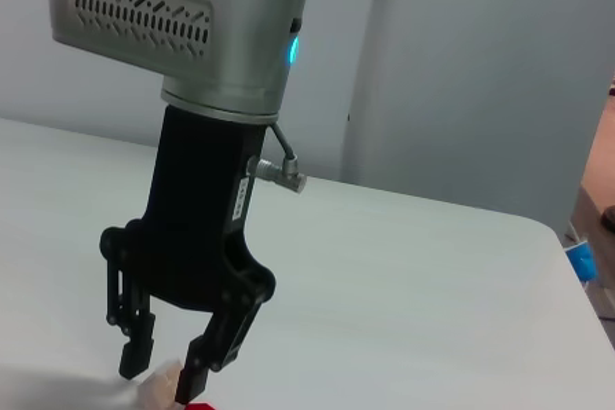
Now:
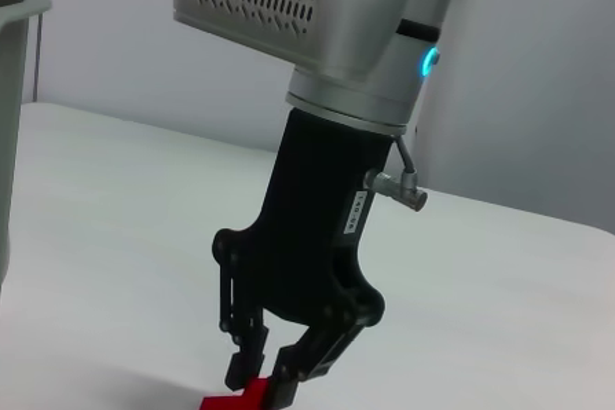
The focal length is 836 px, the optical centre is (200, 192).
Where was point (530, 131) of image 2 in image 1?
[456, 122]
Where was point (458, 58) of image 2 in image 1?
[383, 52]
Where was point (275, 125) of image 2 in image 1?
hidden
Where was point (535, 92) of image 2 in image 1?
[460, 83]
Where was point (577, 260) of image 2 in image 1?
[506, 250]
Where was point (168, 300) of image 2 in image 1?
[99, 320]
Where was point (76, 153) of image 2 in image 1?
out of view
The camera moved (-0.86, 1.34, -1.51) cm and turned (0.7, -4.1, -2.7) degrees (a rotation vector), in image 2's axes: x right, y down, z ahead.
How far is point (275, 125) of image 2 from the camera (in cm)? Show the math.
Match in image 1: hidden, so can't triangulate
Estimated depth ~ 86.2 cm
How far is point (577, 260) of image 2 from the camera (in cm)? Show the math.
Match in image 1: (506, 250)
Lens distortion: small
Without the rotation = (506, 250) rotated by (-0.7, 4.1, 2.7) degrees = (573, 278)
Parallax in y = 278 - 260 = 18 px
Pixels from centre = 278 - 192 = 86 px
Depth = (focal length * move down - pixels from centre * move ahead) / parallax = (836 * 1.34 - 86 * (-1.51)) / 18 = (1120.24 - (-129.86)) / 18 = 1250.1 / 18 = 69.4 cm
